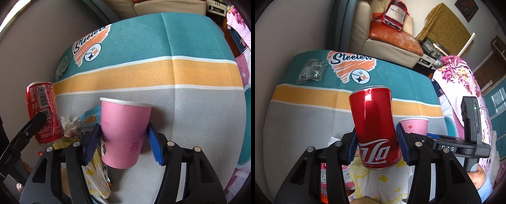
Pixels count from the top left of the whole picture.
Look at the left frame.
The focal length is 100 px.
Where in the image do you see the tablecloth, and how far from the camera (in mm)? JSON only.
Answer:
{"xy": [196, 125], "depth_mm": 107}

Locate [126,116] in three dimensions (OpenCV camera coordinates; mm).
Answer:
(2, 15, 91)

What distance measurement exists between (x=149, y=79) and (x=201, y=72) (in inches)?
3.66

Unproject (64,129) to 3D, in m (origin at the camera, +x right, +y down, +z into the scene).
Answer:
(-0.130, 0.062, 0.176)

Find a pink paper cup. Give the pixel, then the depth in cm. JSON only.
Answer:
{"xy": [125, 119], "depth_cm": 9.2}

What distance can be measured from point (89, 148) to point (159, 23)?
0.260m

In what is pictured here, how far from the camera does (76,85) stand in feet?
0.765

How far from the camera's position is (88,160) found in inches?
2.64

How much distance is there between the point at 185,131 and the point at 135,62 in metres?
0.143

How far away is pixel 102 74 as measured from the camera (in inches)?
7.77

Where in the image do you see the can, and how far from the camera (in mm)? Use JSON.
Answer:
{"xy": [44, 109], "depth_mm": 101}

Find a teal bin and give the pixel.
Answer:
(248, 125)

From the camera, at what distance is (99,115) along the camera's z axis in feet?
0.502

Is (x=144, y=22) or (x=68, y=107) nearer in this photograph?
(x=144, y=22)

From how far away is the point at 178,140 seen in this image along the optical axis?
4.52 inches

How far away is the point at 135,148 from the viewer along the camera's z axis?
101 mm

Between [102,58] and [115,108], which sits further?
[102,58]

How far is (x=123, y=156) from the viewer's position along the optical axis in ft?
0.322

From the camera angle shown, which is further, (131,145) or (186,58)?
(186,58)

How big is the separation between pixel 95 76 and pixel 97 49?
0.084 metres

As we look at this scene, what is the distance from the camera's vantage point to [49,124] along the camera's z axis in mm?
104

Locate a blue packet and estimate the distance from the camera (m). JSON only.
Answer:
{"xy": [90, 119], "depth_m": 0.157}
